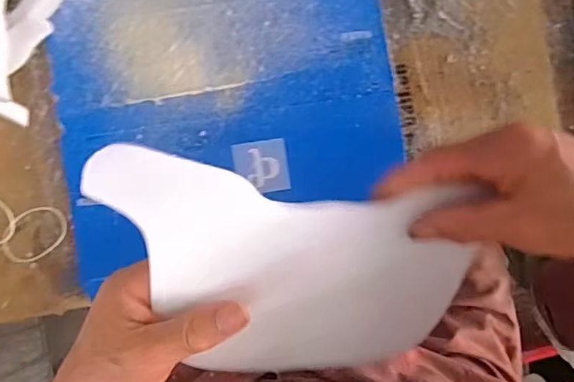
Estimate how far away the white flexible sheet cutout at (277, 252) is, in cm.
31.1
